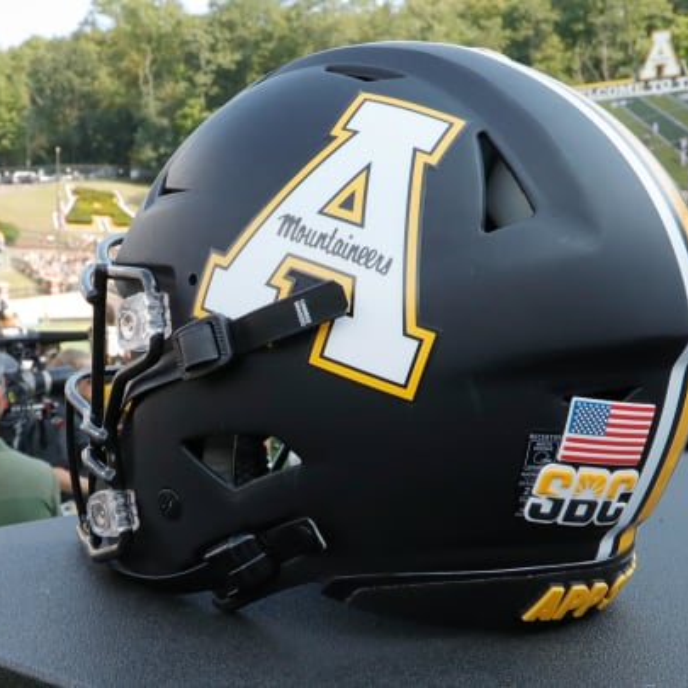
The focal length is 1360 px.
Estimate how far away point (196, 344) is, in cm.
58.8
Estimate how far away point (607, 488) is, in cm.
56.8
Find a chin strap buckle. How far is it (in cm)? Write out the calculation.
Pixel: (259, 561)
Endpoints: (213, 588), (315, 527)
Apparent size = √((315 - 213)² + (588 - 527)²) = 119 px
True size ≈ 5.1 cm
Depth = focal length · true size / apparent size = 1360 · 5.1 / 119 = 58.3 cm
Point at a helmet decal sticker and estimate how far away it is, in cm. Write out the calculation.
Pixel: (347, 243)
Endpoints: (313, 362), (388, 97)
Apparent size = √((388 - 313)² + (362 - 97)²) = 275 px
True size ≈ 11.7 cm
Depth = focal length · true size / apparent size = 1360 · 11.7 / 275 = 57.9 cm
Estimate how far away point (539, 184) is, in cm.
56.5
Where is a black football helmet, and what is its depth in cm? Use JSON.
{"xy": [398, 344], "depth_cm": 56.0}
